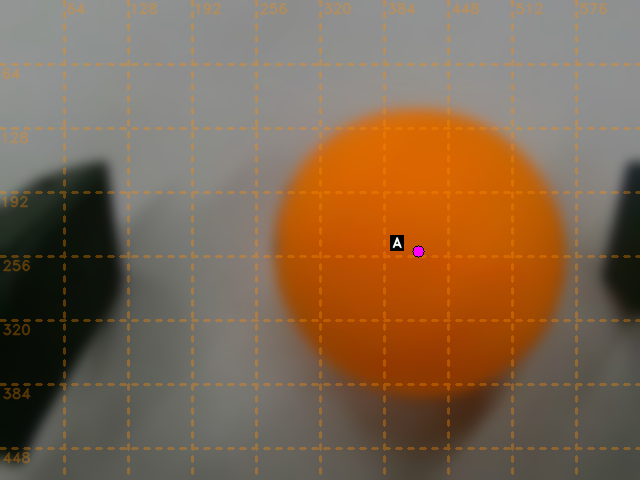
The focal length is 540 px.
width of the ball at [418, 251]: 3.7 cm
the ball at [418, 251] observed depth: 6.4 cm
